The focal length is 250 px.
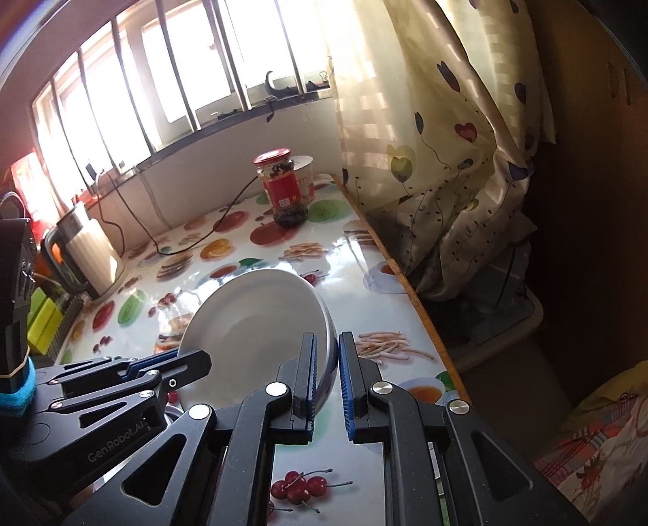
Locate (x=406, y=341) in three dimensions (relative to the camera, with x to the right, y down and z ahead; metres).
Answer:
(0.083, 0.066, 0.232)

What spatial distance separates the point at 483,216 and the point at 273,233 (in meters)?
0.391

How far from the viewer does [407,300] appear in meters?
0.268

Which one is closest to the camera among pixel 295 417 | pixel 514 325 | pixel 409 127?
pixel 295 417

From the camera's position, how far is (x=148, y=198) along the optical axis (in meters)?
0.558

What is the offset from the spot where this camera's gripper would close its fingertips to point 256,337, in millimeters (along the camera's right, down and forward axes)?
(-45, 5, 27)

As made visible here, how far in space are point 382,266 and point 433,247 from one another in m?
0.221

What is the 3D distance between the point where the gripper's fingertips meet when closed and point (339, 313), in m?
0.150

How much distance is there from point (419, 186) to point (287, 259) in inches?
11.22

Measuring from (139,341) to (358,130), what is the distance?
565 millimetres

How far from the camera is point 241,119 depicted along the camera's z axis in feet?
1.640

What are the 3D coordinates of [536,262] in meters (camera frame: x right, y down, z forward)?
(0.629, -0.035, 0.534)

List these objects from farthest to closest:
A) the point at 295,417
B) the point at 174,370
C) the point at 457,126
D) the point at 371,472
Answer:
1. the point at 457,126
2. the point at 371,472
3. the point at 174,370
4. the point at 295,417

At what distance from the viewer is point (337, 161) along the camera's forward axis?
607mm

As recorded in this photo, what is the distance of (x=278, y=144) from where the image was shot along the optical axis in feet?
1.823

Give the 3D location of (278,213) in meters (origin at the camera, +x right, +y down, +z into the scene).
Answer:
(-0.082, -0.111, 0.435)

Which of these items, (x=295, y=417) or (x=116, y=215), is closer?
(x=295, y=417)

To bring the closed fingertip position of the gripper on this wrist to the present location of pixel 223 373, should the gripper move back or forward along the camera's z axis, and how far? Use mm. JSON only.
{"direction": "forward", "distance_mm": 20}

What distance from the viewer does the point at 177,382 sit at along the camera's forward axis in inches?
4.57

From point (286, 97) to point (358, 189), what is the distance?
0.301m

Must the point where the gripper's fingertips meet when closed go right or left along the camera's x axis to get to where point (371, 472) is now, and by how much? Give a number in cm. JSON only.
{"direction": "right", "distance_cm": 3.7}

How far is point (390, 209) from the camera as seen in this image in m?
0.515

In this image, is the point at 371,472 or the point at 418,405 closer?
the point at 418,405

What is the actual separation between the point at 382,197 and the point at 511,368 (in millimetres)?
593

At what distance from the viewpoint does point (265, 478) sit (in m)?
0.045

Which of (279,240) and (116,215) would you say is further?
(116,215)

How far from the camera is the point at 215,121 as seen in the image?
0.504 meters
